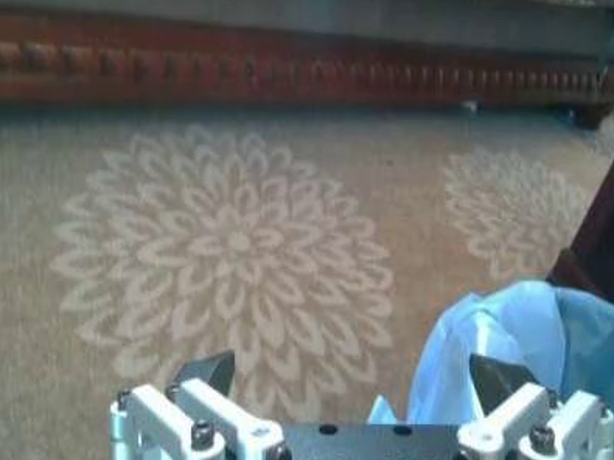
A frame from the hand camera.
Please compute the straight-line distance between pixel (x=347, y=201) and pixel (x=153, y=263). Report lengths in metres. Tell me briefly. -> Estimated: 0.327 m.
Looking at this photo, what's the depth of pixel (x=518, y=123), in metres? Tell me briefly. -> Estimated at 1.220 m.
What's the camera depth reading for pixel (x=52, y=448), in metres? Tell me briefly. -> 0.466 m.
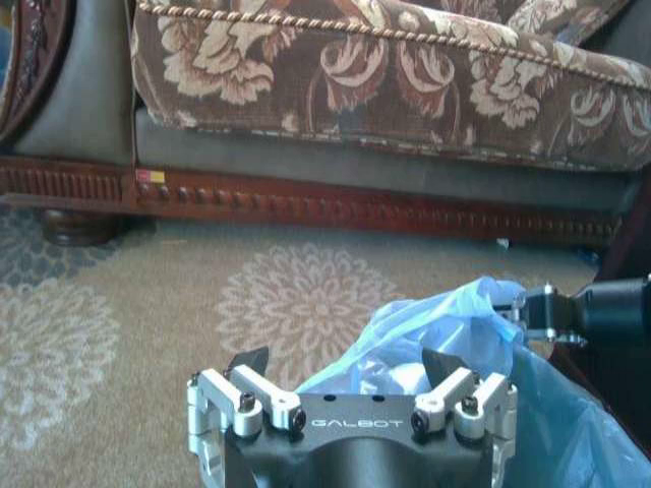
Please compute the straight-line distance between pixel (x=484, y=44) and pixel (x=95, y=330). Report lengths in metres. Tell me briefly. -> Estimated: 0.880 m.
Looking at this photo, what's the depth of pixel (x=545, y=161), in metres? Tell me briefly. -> Estimated at 0.808 m.
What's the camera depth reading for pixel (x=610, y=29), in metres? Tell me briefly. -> 1.036 m.
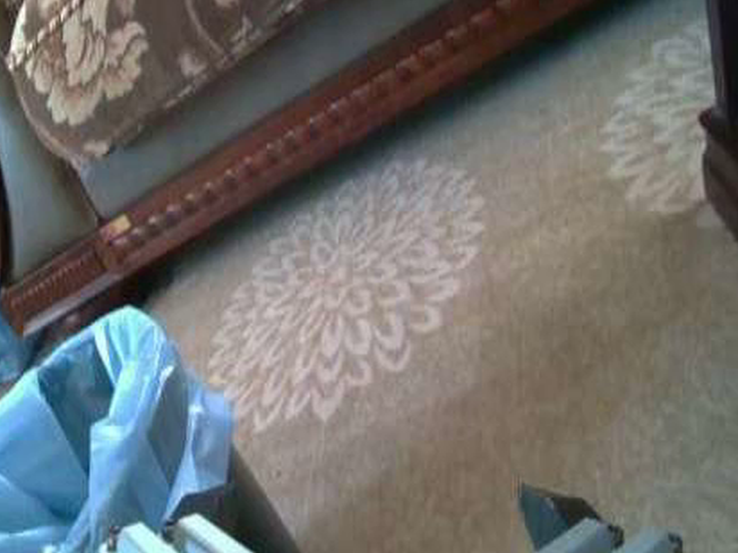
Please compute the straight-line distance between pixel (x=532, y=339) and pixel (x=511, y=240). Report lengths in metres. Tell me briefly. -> Estimated: 0.146 m.
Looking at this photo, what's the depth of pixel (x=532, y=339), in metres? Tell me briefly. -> Estimated at 0.619 m.
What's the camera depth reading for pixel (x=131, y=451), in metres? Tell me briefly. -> 0.291 m.
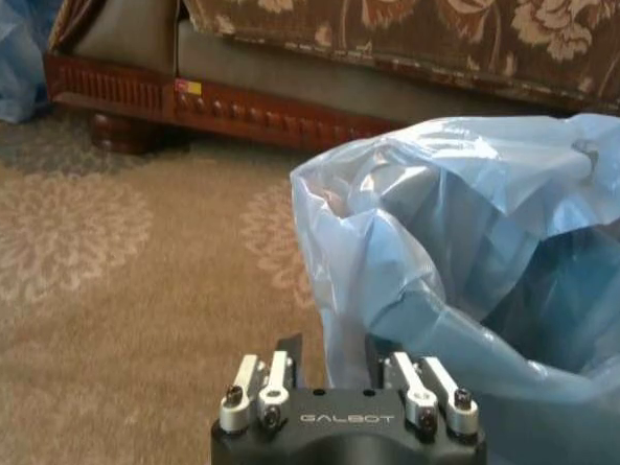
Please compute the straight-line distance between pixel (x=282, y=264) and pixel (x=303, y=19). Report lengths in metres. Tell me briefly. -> Estimated: 0.358 m.
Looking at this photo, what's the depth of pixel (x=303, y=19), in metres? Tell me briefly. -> Estimated at 0.662 m.
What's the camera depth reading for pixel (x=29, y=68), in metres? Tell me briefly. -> 0.843 m.
